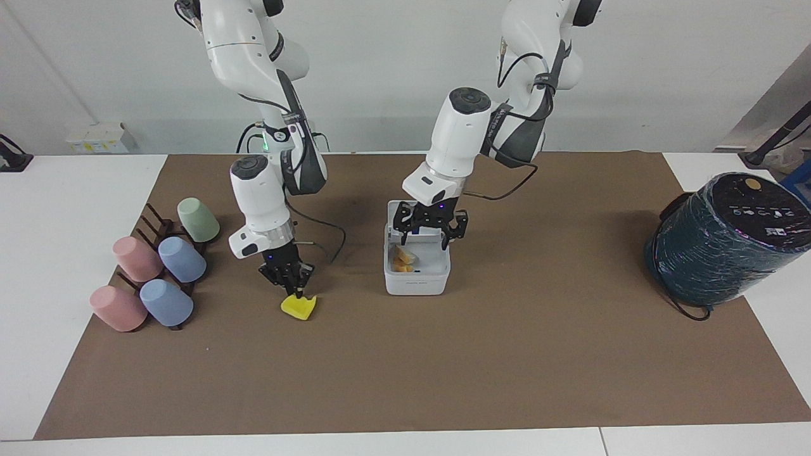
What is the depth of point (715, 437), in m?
0.79
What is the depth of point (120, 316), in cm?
83.1
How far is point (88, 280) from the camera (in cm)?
96.0
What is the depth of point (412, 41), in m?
1.60
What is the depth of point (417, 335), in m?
0.90
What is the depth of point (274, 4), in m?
0.81
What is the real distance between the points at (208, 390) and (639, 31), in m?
1.97
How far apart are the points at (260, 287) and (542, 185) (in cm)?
84.3
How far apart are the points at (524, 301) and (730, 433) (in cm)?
47.0
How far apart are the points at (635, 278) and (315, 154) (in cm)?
84.8
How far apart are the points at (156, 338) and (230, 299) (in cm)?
17.0
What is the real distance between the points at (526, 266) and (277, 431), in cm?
68.9
